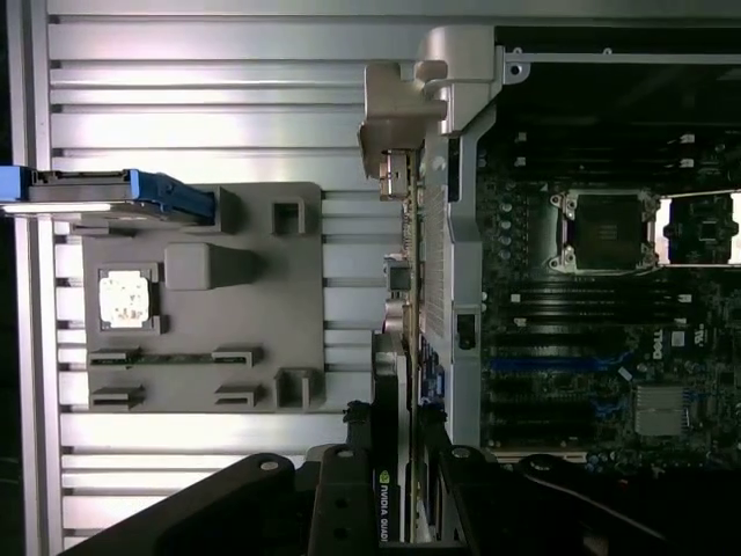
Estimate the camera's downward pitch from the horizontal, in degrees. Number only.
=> 88
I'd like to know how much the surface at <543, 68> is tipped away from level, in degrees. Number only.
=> 87
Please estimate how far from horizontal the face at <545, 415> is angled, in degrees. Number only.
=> 2
